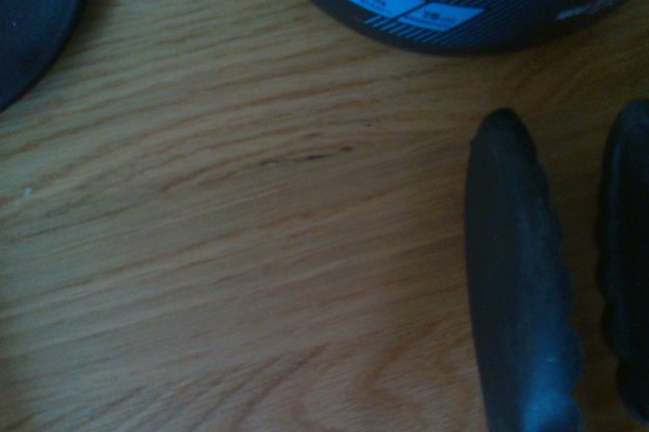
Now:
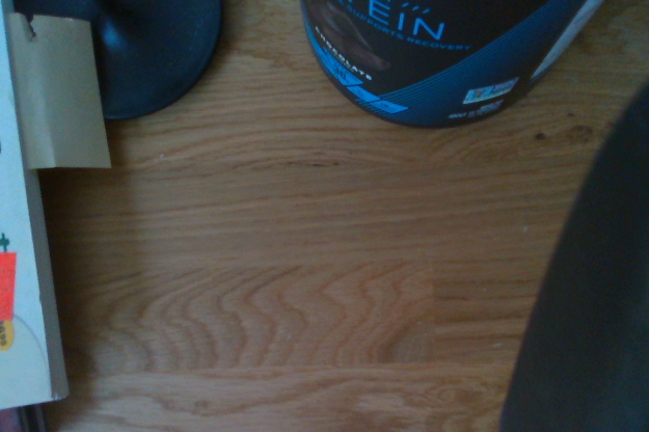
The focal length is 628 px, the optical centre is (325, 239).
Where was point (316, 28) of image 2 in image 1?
out of view
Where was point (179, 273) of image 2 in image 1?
[99, 405]
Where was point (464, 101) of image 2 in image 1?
out of view
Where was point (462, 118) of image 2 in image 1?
[576, 18]
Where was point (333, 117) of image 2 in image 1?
[326, 68]
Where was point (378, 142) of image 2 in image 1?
[414, 97]
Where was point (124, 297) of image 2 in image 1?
out of view
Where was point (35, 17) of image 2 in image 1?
out of view
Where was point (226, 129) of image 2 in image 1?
[138, 123]
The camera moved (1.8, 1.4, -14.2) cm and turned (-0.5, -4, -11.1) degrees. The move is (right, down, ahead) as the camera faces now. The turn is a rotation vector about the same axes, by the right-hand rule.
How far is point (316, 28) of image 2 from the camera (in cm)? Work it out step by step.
In image 1: out of view, so can't triangulate
Depth by eye ≈ 26.6 cm
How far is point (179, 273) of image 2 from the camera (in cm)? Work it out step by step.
In image 1: (99, 405)
Lens distortion: small
With the camera's turn undone = (99, 405) rotated by (0.5, 4, 11.1) degrees = (121, 354)
Shift in y = 354 - 273 = 81 px
Pixels from centre = 354 - 239 = 115 px
Depth = (focal length · move down - pixels from centre · move ahead) / shift = (628 · 1.4 - 115 · (-14.2)) / 81 = (879.2 - (-1633)) / 81 = 2512.2 / 81 = 31.0 cm
